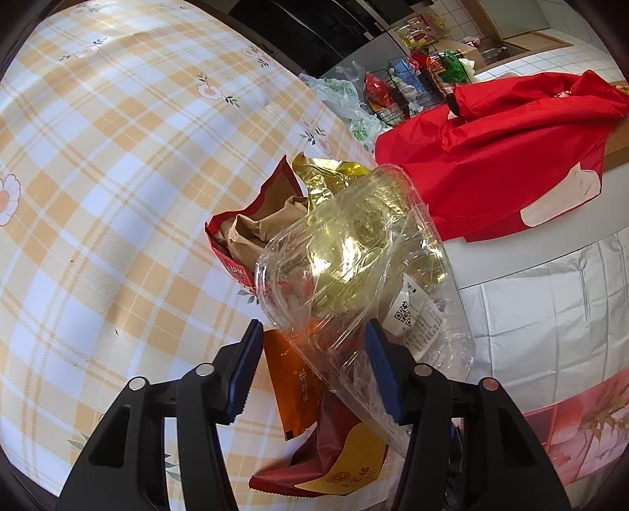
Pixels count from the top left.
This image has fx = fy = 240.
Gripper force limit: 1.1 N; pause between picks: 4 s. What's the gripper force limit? The gripper force limit is 1.1 N.
Say which is nearer to the lens: the red cloth at column 491, row 157 or the orange packet at column 298, row 385. The orange packet.
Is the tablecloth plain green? No, it's checked, with flowers.
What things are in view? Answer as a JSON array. ["checked tablecloth", "clear plastic container", "gold foil wrapper", "orange packet", "dark red and yellow packet", "open red packet", "red cloth", "wire basket", "plastic bag", "black gripper fingers"]
Estimate depth: the spot at column 394, row 374. 7.5 cm.
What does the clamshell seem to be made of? It seems to be made of thin, clear plastic.
